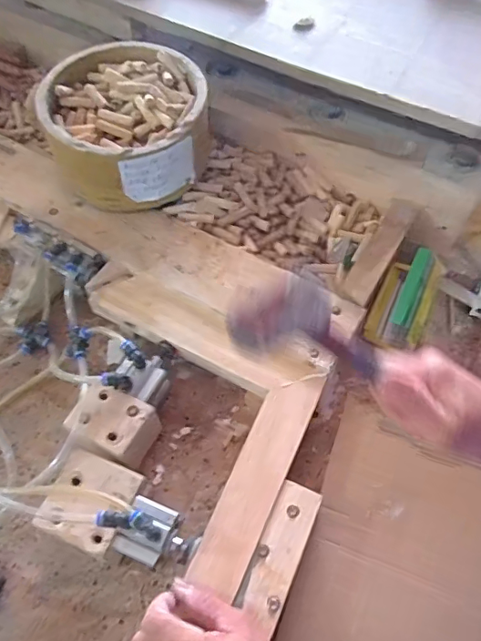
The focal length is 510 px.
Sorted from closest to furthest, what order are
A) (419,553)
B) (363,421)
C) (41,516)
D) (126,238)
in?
(41,516) → (419,553) → (363,421) → (126,238)

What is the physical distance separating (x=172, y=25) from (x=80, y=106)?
18.7 cm

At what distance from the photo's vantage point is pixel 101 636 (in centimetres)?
49.9

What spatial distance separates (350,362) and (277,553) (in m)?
0.221

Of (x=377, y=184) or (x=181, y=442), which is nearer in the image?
(x=181, y=442)

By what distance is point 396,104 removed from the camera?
0.655 meters

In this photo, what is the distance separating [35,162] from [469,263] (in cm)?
65.7

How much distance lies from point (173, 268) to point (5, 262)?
263 mm

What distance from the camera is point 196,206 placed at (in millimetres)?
714

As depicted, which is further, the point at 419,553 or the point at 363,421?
the point at 363,421

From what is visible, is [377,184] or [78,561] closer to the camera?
[78,561]

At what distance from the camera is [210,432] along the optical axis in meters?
0.610

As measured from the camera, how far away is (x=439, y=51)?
71.6 cm

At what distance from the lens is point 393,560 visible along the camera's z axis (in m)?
0.527

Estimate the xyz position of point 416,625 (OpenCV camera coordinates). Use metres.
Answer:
(0.171, 0.296, 0.499)

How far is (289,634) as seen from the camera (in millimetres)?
494

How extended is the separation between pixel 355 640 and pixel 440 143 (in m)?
0.612

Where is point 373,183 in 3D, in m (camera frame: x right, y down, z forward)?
(0.184, -0.189, 0.709)

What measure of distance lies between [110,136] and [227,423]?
0.401 metres

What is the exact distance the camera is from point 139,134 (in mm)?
678

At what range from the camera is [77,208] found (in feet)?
2.347

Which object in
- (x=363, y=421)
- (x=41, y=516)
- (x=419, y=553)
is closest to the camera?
(x=41, y=516)

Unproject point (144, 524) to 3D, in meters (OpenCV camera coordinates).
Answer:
(-0.087, 0.186, 0.468)
